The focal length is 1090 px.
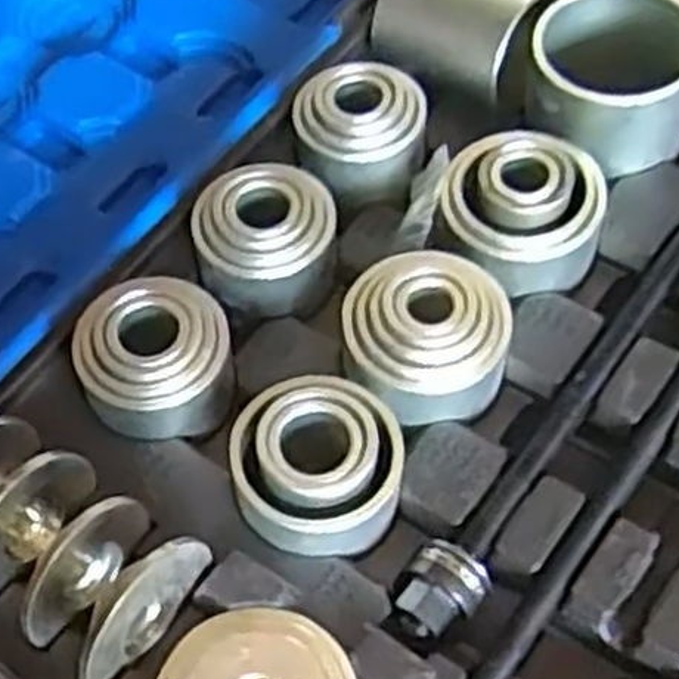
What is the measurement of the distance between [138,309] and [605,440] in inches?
9.00

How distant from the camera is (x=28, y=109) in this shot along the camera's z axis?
0.67 meters

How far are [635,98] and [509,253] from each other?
10.0cm

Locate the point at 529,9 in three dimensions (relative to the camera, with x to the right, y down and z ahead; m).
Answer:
(0.100, -0.175, 0.606)

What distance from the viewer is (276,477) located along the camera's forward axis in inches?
18.52

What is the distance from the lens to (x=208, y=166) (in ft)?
2.00

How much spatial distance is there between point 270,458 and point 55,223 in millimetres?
230

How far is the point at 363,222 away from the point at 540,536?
203 mm

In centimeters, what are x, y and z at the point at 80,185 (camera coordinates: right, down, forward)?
(-15.3, -9.1, 64.1)

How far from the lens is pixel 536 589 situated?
0.48 meters

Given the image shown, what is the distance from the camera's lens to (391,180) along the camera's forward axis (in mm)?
595

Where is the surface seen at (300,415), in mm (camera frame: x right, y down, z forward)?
(-18, 34, 487)

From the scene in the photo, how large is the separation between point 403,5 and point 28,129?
0.23 m

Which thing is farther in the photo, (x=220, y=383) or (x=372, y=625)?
(x=220, y=383)

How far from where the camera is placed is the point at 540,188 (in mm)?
548

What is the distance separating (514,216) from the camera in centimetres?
54.0

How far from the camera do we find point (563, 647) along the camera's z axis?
492 millimetres

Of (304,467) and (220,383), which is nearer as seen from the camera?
(304,467)

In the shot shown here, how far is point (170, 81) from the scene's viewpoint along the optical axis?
678 millimetres

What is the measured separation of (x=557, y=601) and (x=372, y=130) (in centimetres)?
25.8
